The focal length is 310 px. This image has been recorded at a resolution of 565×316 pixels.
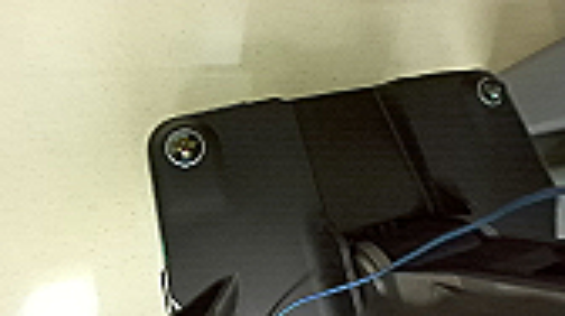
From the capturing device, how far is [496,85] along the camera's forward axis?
1.809 ft

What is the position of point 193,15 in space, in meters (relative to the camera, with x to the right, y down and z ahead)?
(-0.229, -0.370, 0.790)

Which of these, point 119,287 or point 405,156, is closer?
point 405,156

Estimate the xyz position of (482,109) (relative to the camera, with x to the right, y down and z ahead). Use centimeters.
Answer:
(35.5, -8.7, 54.2)

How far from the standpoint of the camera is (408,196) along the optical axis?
0.494 metres

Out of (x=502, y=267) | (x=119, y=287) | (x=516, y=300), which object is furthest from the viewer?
(x=119, y=287)

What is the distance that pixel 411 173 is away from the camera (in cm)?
50.9

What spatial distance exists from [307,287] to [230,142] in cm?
22.7

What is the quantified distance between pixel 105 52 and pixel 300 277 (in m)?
0.691

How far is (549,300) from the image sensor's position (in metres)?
0.189

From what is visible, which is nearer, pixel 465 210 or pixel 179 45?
pixel 465 210

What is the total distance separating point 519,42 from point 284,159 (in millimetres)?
997

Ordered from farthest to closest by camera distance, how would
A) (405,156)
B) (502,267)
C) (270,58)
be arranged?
(270,58) → (405,156) → (502,267)

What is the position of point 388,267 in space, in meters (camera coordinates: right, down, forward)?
(0.114, 0.117, 0.328)

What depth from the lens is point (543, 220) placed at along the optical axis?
0.503 m

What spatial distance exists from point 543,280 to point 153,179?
0.418 meters

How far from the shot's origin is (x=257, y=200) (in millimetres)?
433

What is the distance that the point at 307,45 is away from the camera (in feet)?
2.742

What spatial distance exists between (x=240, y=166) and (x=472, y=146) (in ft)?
1.279

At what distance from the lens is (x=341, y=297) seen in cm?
38.9

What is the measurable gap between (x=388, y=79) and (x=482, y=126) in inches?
14.69

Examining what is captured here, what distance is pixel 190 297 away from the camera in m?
0.391

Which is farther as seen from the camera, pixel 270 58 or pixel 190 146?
pixel 270 58
